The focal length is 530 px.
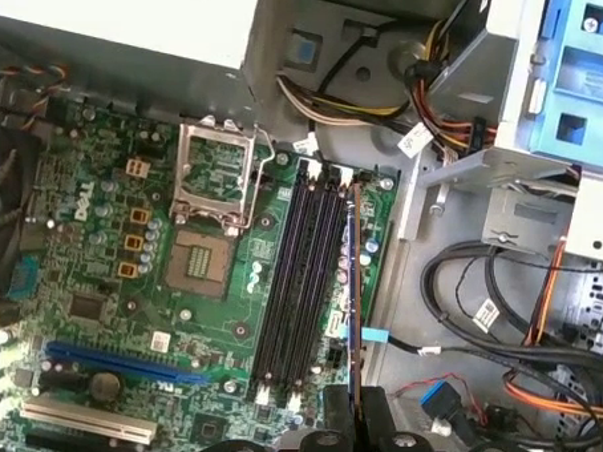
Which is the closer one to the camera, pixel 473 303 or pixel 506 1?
pixel 506 1

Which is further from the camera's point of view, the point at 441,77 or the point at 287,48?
the point at 287,48

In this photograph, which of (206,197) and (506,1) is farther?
(206,197)

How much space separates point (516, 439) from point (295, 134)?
0.771 feet

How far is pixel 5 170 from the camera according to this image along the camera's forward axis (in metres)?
0.281

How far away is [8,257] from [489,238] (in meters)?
0.280

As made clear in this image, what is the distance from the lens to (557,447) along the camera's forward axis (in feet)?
0.916

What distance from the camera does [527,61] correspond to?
203mm

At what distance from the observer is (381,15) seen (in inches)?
14.27

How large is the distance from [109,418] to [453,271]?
0.832ft

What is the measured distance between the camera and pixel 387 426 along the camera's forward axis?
0.126 metres

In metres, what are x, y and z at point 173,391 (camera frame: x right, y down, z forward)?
(-0.087, 0.112, 0.355)

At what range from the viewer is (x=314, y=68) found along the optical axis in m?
0.364

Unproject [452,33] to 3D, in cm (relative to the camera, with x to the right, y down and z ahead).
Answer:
(8.2, -10.4, 28.4)

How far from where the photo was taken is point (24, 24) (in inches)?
8.64

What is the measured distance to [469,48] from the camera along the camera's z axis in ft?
0.782

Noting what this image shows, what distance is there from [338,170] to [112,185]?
5.83 inches
